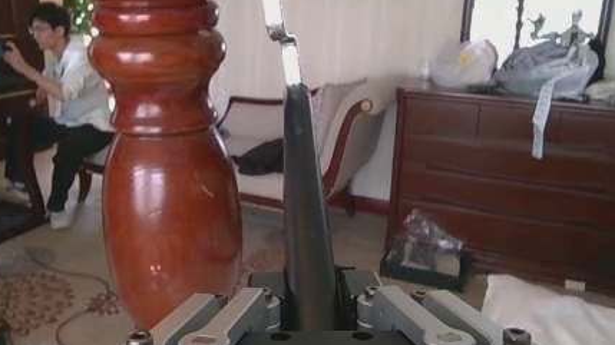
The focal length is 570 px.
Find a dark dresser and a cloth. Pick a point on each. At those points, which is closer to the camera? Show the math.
Dark dresser: pixel (555, 218), depth: about 269.5 cm
Cloth: pixel (83, 106), depth: about 336.0 cm
Compare the depths: 269.5 < 336.0
Answer: dark dresser
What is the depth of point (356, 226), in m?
3.352
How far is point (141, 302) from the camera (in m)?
0.321
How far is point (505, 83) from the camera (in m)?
2.778
